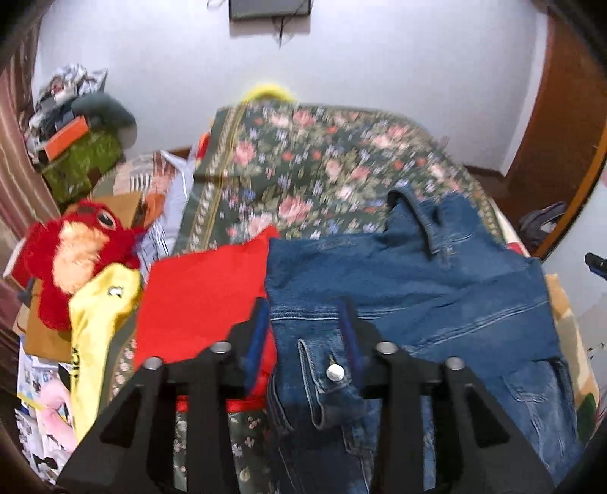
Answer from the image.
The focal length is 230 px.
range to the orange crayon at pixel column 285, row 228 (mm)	orange crayon not visible
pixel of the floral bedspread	column 304, row 182
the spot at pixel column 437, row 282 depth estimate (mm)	250
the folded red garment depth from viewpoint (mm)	246
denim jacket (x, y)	column 436, row 289
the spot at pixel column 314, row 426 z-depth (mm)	164
